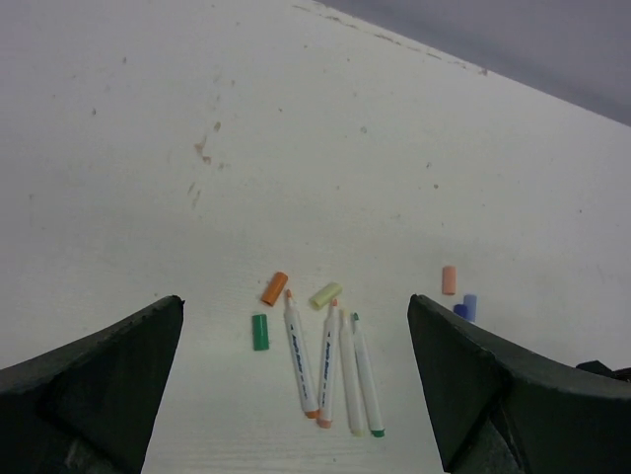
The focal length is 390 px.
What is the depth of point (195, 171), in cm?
35.5
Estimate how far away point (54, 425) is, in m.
0.075
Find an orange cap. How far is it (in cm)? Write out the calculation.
Location: (274, 288)
Opposite edges: (266, 303), (283, 273)
Size in the image = sqrt((283 - 266)**2 + (303 - 273)**2) = 34 px
Physical size ~ 3.2 cm
Depth = focal length * physical size / size in the image = 390 * 3.2 / 34 = 36.7 cm
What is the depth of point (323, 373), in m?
0.344
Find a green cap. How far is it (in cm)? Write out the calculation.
Location: (259, 320)
Opposite edges: (259, 314), (261, 349)
Size in the image = sqrt((261 - 259)**2 + (349 - 314)**2) = 35 px
Physical size ~ 3.0 cm
Depth = focal length * physical size / size in the image = 390 * 3.0 / 35 = 33.4 cm
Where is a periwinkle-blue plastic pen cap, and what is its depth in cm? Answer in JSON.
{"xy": [469, 298], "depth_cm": 42.3}
